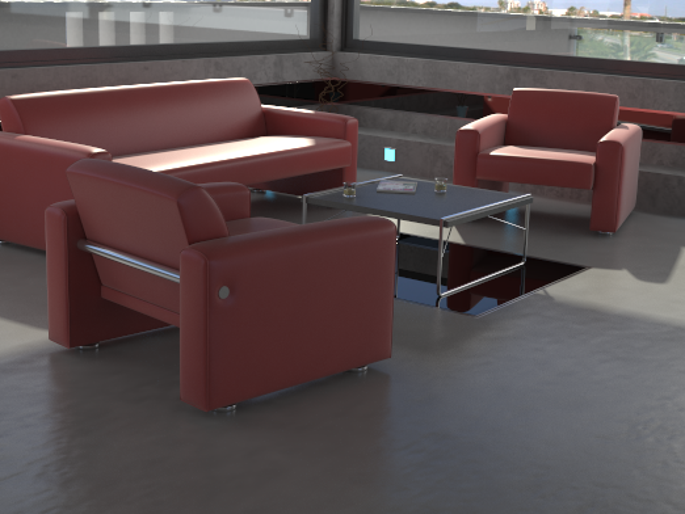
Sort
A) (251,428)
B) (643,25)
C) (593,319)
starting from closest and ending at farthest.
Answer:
(251,428)
(593,319)
(643,25)

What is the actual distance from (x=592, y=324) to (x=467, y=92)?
14.9 feet

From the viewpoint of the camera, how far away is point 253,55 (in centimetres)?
999

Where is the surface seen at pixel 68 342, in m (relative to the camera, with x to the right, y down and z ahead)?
(-1.20, 0.38, 5.13)

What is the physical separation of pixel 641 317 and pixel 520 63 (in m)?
4.30

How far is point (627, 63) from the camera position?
929cm

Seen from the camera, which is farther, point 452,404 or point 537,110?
point 537,110

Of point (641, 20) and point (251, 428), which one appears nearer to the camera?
point (251, 428)

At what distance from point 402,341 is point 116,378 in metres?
1.37

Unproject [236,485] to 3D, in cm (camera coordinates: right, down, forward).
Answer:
(-35, 77, 392)

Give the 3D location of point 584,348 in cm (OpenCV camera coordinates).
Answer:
(115, 43, 549)

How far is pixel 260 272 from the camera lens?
448 centimetres

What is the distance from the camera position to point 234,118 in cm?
853

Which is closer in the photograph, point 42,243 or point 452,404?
point 452,404

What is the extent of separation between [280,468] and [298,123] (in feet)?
16.1

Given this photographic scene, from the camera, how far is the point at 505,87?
9.83 metres

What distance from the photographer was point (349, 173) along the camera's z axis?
8525mm

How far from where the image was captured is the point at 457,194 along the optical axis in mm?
6936

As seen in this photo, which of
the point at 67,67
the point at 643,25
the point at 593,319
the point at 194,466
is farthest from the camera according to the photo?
the point at 643,25

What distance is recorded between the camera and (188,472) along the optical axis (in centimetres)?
401

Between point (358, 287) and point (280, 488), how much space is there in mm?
1199

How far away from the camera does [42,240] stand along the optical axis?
6.83 m

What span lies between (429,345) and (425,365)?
288 millimetres
